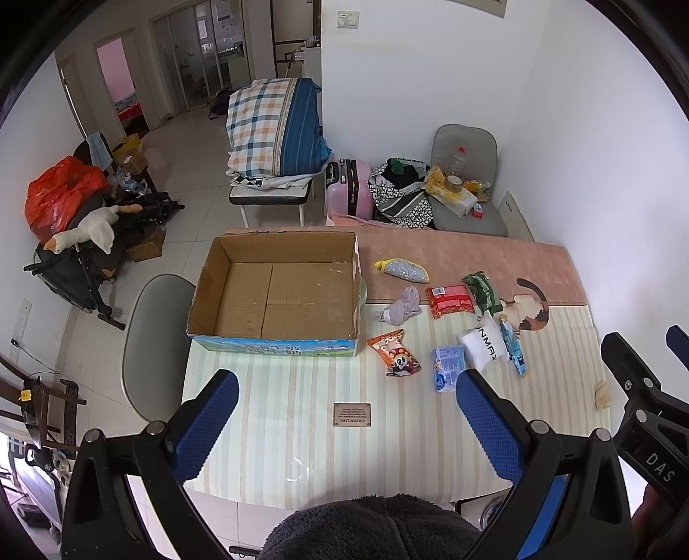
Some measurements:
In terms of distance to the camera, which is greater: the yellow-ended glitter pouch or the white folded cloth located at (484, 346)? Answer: The yellow-ended glitter pouch.
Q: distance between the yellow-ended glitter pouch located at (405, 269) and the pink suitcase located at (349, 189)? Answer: 709 mm.
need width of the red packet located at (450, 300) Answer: 65 mm.
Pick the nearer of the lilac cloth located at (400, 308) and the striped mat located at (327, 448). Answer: The striped mat.
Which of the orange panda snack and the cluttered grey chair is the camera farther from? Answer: The cluttered grey chair.
